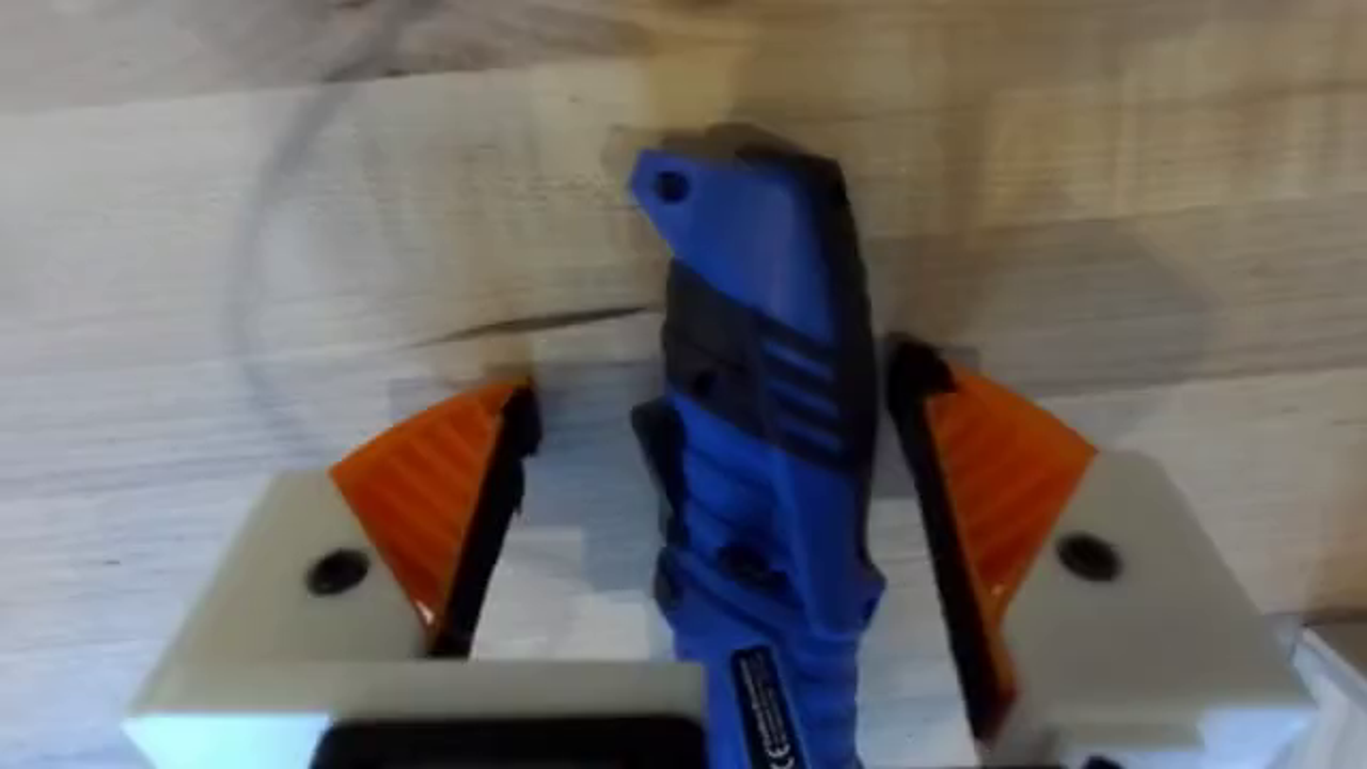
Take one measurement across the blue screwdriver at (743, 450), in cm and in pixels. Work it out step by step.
Actual size ≈ 5.9 cm
Edge pixels: (645, 454), (875, 445)
Size in the image = √((875 − 645)² + (454 − 445)²) = 230 px
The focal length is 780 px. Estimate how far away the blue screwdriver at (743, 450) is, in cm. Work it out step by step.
Depth = focal length × actual size / size in the image = 780 × 5.9 / 230 = 20.0 cm
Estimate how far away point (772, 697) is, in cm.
20.2
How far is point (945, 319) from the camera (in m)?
0.216
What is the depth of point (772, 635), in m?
0.202
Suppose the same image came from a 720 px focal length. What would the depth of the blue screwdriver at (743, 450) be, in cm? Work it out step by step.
Depth = focal length × actual size / size in the image = 720 × 5.9 / 230 = 18.5 cm
